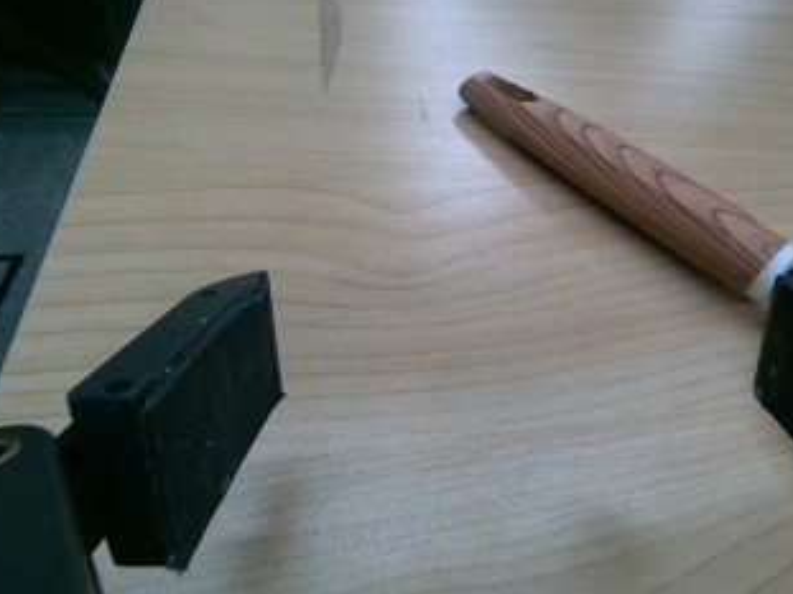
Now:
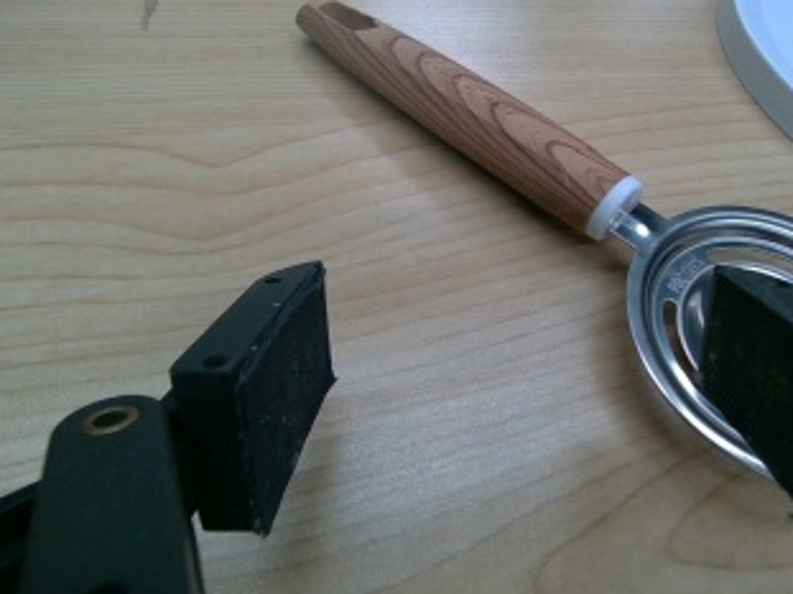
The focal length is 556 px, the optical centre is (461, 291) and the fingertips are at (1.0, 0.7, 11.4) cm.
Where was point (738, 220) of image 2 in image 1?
out of view
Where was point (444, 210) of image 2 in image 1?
[609, 264]
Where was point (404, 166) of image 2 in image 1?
[566, 223]
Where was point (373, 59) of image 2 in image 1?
[539, 128]
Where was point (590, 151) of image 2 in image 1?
[750, 219]
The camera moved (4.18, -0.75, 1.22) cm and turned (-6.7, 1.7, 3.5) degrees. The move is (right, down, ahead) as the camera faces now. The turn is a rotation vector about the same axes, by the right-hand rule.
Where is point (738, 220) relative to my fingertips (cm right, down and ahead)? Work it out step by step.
Match in image 1: out of view, so can't triangulate
Estimated depth ≈ 13.9 cm
Right of the camera = (x - centre x) × depth / focal length = (738 - 461) × 13.9 / 556 = 6.9 cm
Down from the camera = (y - centre y) × depth / focal length = (220 - 291) × 13.9 / 556 = -1.8 cm
Offset = (right, down, depth) - fingertips = (6.9, -1.8, 13.9) - (1.0, 0.7, 11.4) = (5.9, -2.5, 2.5) cm
Is that point where the fingertips would close? no
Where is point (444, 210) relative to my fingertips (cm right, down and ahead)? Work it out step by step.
Match in image 1: (609, 264)
Lens distortion: small
With the camera's turn undone = (609, 264) rotated by (6.7, -1.7, -3.5) degrees = (589, 190)
Parallax in x = 589 - 444 = 145 px
Pixels from centre = 589 - 461 = 128 px
Depth = (focal length × move right - pixels from centre × move ahead) / parallax = (556 × 4.18 - 128 × 1.22) / 145 = (2324.08 - 156.16) / 145 = 2167.92 / 145 = 15.0 cm
Right of the camera = (x - centre x) × depth / focal length = (444 - 461) × 15.0 / 556 = -0.5 cm
Down from the camera = (y - centre y) × depth / focal length = (210 - 291) × 15.0 / 556 = -2.2 cm
Offset = (right, down, depth) - fingertips = (-0.5, -2.2, 15.0) - (1.0, 0.7, 11.4) = (-1.5, -2.9, 3.6) cm
Is that point where the fingertips would close? no
